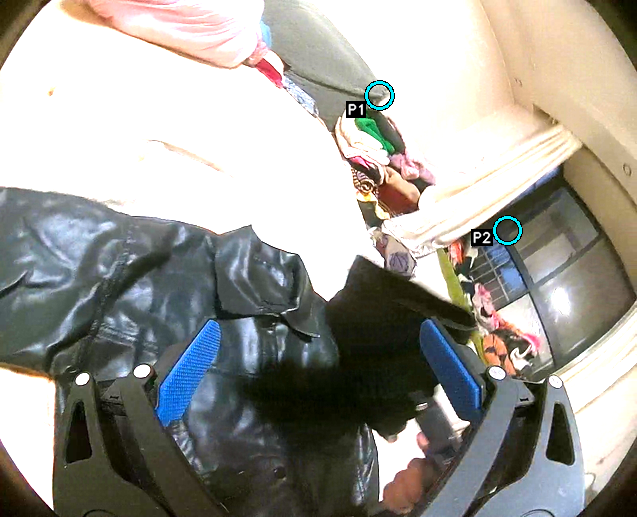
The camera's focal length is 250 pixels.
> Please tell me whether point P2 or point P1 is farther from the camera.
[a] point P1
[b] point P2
[b]
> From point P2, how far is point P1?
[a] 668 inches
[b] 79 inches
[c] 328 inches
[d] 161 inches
[b]
